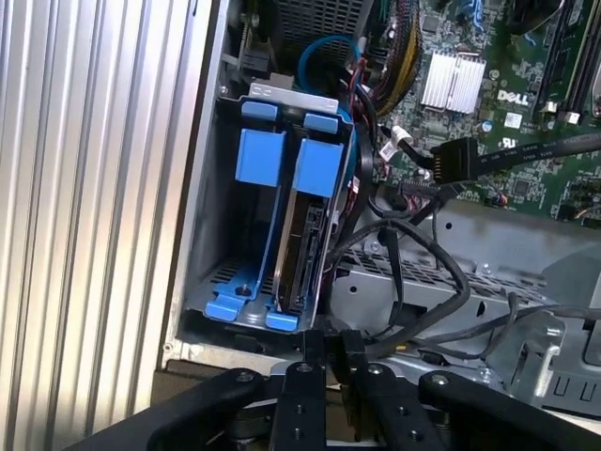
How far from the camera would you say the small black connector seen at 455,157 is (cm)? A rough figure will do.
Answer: 12 cm
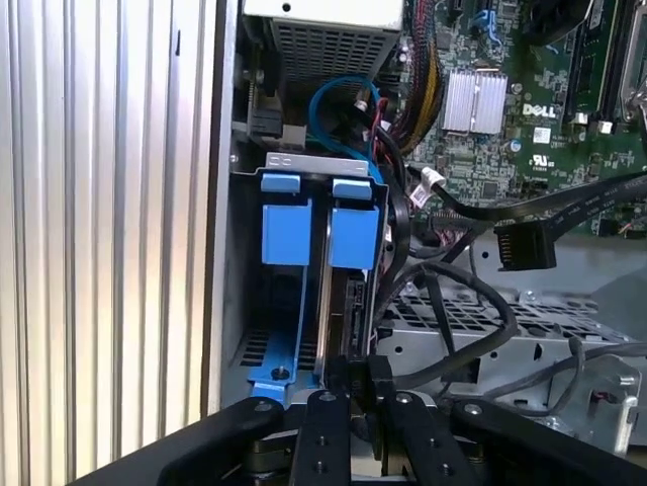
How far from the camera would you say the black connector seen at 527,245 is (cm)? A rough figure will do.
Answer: 11 cm
